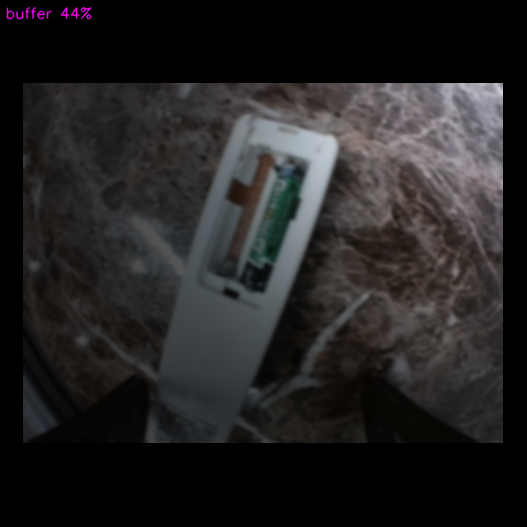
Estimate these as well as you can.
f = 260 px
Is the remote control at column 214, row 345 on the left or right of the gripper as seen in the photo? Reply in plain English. To grasp the remote control at column 214, row 345, the jaws have to slide left.
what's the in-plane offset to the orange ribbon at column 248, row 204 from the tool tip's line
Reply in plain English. Relative to where the gripper currently aims, the orange ribbon at column 248, row 204 lies 3 millimetres to the left and 69 millimetres up.
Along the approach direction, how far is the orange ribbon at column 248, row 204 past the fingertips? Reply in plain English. Counting only the direction the gripper points, the orange ribbon at column 248, row 204 is ahead of the jaw tips by 22 millimetres.
